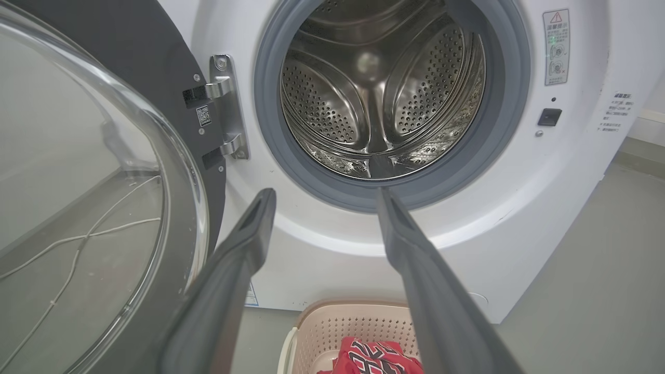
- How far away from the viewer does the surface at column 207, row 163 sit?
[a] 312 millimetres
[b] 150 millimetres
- a
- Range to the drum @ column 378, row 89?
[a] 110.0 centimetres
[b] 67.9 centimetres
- b
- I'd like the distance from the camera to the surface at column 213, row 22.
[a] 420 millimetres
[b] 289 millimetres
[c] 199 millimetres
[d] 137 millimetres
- b
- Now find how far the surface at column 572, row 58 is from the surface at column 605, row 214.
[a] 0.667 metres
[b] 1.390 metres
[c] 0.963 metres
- c
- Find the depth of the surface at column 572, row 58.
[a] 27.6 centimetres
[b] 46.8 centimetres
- a
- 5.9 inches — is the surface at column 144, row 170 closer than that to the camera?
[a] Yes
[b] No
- b
